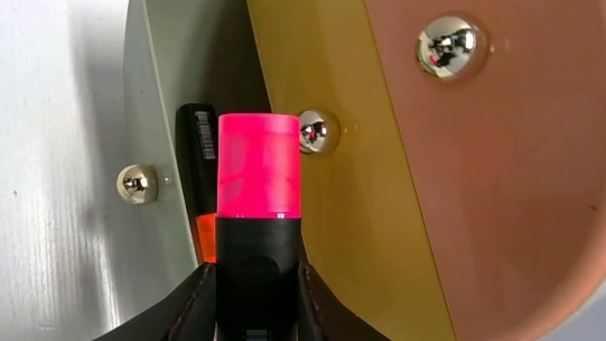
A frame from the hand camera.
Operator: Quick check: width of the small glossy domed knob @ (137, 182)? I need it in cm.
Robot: It measures about 2.1 centimetres.
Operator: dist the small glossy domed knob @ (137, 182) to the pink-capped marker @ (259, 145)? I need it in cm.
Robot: Somewhere around 11.7 centimetres.
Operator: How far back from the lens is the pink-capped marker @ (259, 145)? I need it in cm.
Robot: Approximately 13.5 centimetres.
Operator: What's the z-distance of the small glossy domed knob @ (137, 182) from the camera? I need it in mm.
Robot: Its depth is about 230 millimetres.
